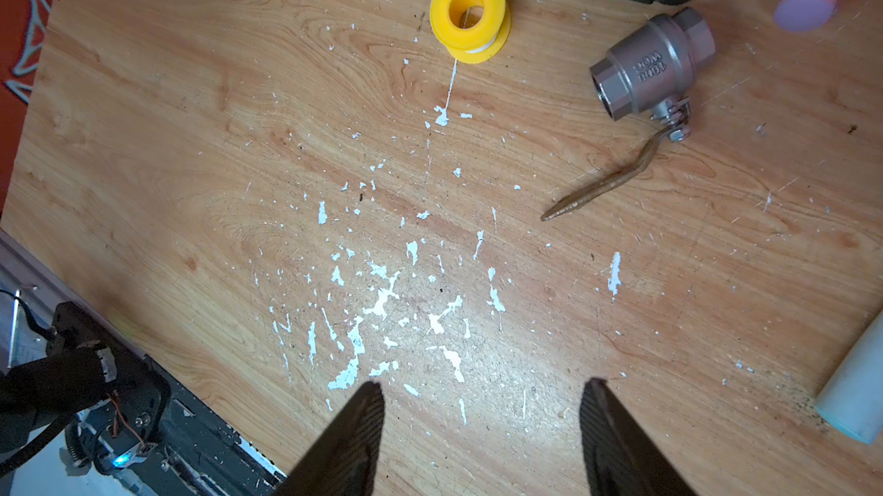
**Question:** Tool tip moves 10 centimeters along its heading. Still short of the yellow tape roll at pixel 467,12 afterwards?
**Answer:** Yes

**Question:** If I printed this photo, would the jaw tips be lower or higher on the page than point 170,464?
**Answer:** Higher

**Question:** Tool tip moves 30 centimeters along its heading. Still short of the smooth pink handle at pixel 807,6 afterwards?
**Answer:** No

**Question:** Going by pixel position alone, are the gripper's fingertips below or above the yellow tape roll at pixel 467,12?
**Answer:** Below

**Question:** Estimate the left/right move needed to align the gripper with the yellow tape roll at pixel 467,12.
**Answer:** Left by 1.4 centimeters

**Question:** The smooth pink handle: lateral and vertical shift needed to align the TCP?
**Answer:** Right by 17.4 centimeters; up by 9.3 centimeters

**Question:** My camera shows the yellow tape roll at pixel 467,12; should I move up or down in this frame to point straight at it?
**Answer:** Up

